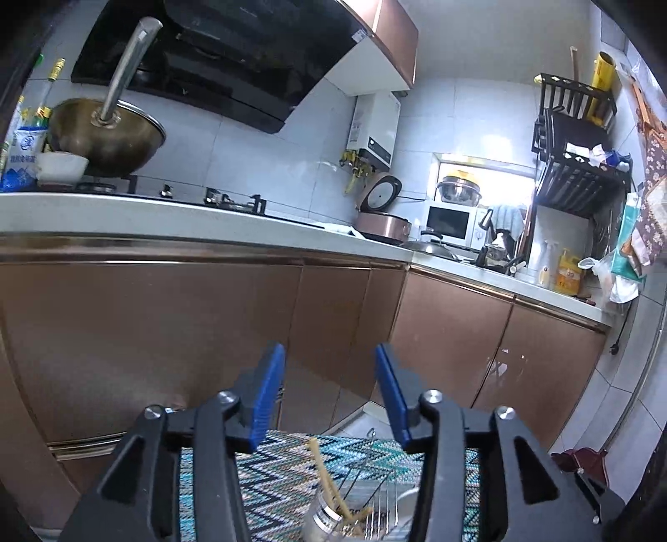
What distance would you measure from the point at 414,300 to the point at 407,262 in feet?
0.52

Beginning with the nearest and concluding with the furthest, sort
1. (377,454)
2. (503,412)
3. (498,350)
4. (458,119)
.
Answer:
(503,412) < (377,454) < (498,350) < (458,119)

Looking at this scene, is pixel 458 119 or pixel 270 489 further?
pixel 458 119

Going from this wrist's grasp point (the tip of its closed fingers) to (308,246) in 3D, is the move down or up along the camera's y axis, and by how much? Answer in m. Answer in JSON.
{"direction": "up", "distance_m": 0.104}

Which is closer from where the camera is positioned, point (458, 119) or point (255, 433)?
point (255, 433)

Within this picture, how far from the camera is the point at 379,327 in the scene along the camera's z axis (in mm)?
942

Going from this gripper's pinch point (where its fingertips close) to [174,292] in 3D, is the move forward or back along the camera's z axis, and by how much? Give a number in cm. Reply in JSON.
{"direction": "forward", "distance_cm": 19.6}

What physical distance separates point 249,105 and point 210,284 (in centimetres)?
77.4

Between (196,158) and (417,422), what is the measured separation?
0.99m

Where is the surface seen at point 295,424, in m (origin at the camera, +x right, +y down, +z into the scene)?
(-0.104, 0.435, 0.685)

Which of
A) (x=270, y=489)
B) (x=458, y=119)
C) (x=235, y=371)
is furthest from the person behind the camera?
(x=458, y=119)

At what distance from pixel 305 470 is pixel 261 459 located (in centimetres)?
6.7

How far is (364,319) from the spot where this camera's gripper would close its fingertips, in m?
0.71

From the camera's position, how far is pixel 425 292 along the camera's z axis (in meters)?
0.96

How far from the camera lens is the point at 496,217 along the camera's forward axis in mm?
1011

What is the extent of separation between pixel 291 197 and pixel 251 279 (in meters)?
0.83

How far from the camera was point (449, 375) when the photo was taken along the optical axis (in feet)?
2.92

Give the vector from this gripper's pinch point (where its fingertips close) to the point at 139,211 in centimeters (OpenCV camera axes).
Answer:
(-23.9, -12.2, 11.6)

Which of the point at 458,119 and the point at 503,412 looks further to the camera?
the point at 458,119

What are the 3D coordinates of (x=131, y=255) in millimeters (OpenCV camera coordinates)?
(-259, -33, 259)

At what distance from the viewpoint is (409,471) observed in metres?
0.32

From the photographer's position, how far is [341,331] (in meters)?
0.73

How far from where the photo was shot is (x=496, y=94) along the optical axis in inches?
43.41

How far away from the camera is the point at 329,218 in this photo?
4.628ft

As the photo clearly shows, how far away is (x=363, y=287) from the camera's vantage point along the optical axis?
2.495 feet

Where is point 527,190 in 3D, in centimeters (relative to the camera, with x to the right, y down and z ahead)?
(121.0, -55.6, 115.2)

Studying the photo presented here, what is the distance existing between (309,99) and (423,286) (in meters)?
1.05
